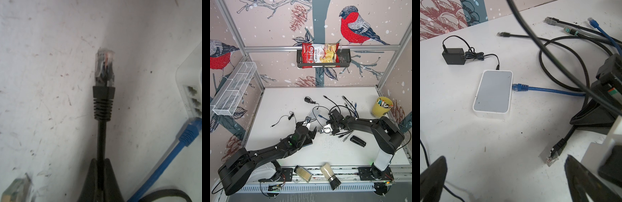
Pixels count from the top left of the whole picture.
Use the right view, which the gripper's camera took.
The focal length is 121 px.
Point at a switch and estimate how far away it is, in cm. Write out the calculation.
Position in the image: (493, 90)
Opposite edges: (490, 118), (495, 69)
Size in the image = sqrt((495 - 490)^2 + (118 - 69)^2) = 49 px
Physical size: about 10.7 cm
Distance = focal length * physical size / size in the image = 121 * 10.7 / 49 = 26.4 cm
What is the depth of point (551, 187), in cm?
16.8
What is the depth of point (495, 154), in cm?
19.8
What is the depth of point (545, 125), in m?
0.22
